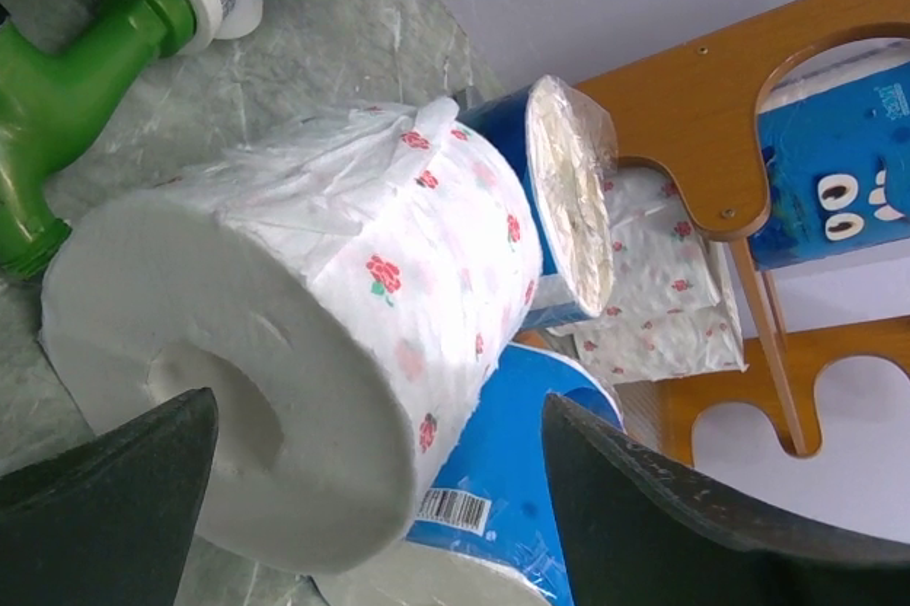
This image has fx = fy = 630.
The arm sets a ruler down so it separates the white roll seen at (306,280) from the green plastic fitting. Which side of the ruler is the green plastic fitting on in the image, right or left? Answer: left
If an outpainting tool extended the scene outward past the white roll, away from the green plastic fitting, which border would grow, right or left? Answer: right
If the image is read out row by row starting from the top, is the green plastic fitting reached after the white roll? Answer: no
